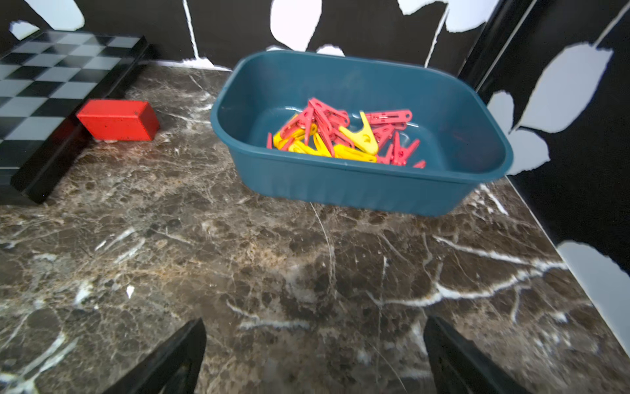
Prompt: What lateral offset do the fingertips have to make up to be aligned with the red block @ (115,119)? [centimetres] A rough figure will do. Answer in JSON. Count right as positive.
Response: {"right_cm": -20}

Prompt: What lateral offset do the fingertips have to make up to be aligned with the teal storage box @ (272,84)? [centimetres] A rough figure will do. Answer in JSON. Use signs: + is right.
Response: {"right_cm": -5}

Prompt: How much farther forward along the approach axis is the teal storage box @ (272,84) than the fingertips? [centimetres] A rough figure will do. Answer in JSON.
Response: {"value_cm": 23}

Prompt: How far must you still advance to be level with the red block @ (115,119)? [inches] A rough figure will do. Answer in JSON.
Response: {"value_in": 7}

